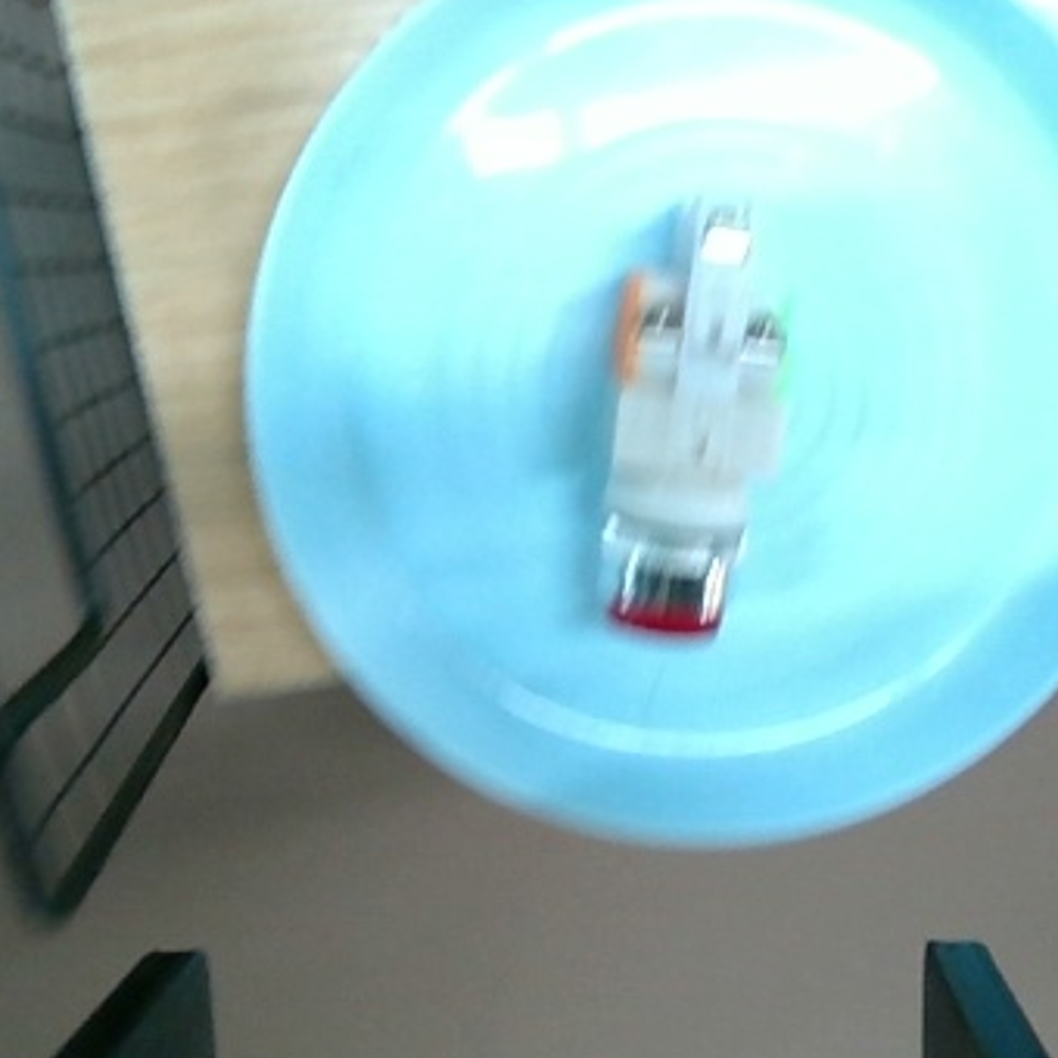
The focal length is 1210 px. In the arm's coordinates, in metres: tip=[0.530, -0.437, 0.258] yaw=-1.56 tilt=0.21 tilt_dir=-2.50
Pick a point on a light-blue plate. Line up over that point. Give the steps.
Light-blue plate: at (953, 381)
Going straight down, the gripper lands at: (546, 700)
Error right in the picture ≈ 0.089 m
Error up in the picture ≈ 0.064 m
Picture right, in the arm's axes = (cos(yaw), sin(yaw)) = (cos(-1.56), sin(-1.56)) = (0.011, -1.000)
Picture up, in the arm's axes = (-sin(yaw), cos(yaw)) = (1.000, 0.011)
Move = error right · picture right + error up · picture up = 0.089 · (0.011, -1.000) + 0.064 · (1.000, 0.011) = (0.065, -0.088) m
New position = tip + move = (0.530, -0.437) + (0.065, -0.088) = (0.595, -0.525) m
Distance to move = √(0.065² + (-0.088)²) = 0.109 m
Already lined up (within 0.02 m)? 0.109 ≥ 0.02, so no
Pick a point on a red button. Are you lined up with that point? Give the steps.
Red button: at (664, 617)
Going straight down, the gripper lands at: (546, 700)
Error right in the picture ≈ 0.022 m
Error up in the picture ≈ 0.026 m
Picture right, in the arm's axes = (cos(yaw), sin(yaw)) = (cos(-1.56), sin(-1.56)) = (0.011, -1.000)
Picture up, in the arm's axes = (-sin(yaw), cos(yaw)) = (1.000, 0.011)
Move = error right · picture right + error up · picture up = 0.022 · (0.011, -1.000) + 0.026 · (1.000, 0.011) = (0.026, -0.022) m
New position = tip + move = (0.530, -0.437) + (0.026, -0.022) = (0.556, -0.459) m
Distance to move = √(0.026² + (-0.022)²) = 0.034 m
Lined up (within 0.02 m)? 0.034 ≥ 0.02, so no
